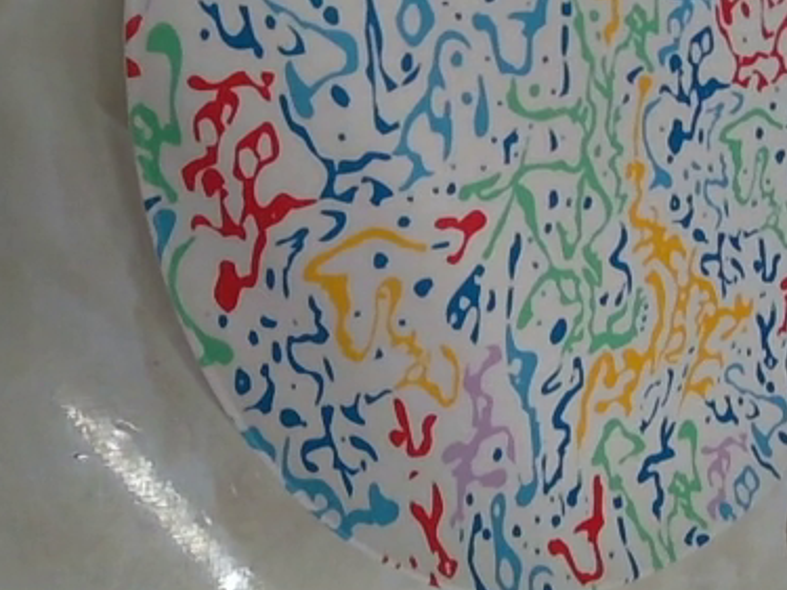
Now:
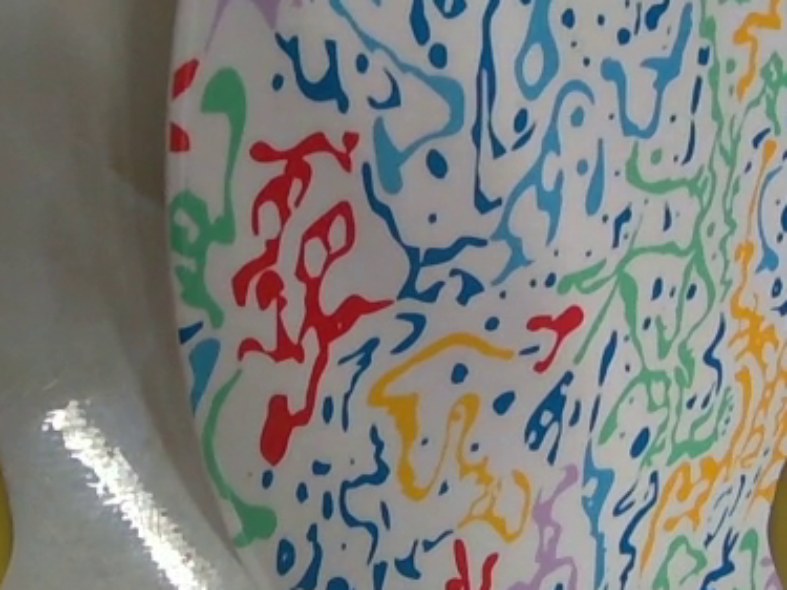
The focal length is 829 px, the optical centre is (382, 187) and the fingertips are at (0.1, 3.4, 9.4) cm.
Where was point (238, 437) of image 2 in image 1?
[196, 285]
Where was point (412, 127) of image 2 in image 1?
[316, 68]
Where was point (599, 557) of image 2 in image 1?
[533, 429]
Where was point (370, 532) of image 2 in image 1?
[316, 380]
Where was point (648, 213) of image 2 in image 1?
[534, 136]
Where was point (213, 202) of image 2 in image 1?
[161, 114]
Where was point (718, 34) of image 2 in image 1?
out of view
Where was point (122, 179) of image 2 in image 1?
[104, 111]
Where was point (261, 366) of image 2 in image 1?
[211, 237]
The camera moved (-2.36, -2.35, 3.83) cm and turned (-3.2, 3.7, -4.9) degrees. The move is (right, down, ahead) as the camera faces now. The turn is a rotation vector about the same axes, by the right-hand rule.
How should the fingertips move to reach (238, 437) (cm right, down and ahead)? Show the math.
Match in image 1: (196, 285)
Lens distortion: small
With the camera's turn undone = (196, 285) rotated by (3.2, -3.7, 4.9) degrees = (134, 221)
Parallax in y = 221 - 437 = -216 px
Pixels from centre = 221 - 187 = 34 px
Depth = (focal length × move down - pixels from centre × move ahead) / parallax = (829 × (-2.35) - 34 × 3.83) / (-216) = (-1948.15 - 130.22) / (-216) = -2078.37 / (-216) = 9.6 cm
Right of the camera = (x - centre x) × depth / focal length = (238 - 382) × 9.6 / 829 = -1.7 cm
Down from the camera = (y - centre y) × depth / focal length = (437 - 187) × 9.6 / 829 = 2.9 cm
Offset = (right, down, depth) - fingertips = (-1.7, 2.9, 9.6) - (0.1, 3.4, 9.4) = (-1.8, -0.5, 0.2) cm
Would the fingertips close on that exact spot? yes
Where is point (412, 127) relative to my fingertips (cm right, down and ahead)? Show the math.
Match in image 1: (316, 68)
Lens distortion: small
With the camera's turn undone = (316, 68) rotated by (3.2, -3.7, 4.9) degrees = (274, 12)
Parallax in x = 274 - 412 = -138 px
Pixels from centre = 274 - 382 = -108 px
Depth = (focal length × move right - pixels from centre × move ahead) / parallax = (829 × (-2.36) - (-108) × 3.83) / (-138) = (-1956.44 - (-413.64)) / (-138) = -1542.8 / (-138) = 11.2 cm
Right of the camera = (x - centre x) × depth / focal length = (412 - 382) × 11.2 / 829 = 0.4 cm
Down from the camera = (y - centre y) × depth / focal length = (127 - 187) × 11.2 / 829 = -0.8 cm
Offset = (right, down, depth) - fingertips = (0.4, -0.8, 11.2) - (0.1, 3.4, 9.4) = (0.3, -4.2, 1.8) cm
Would the fingertips close on that exact spot? no
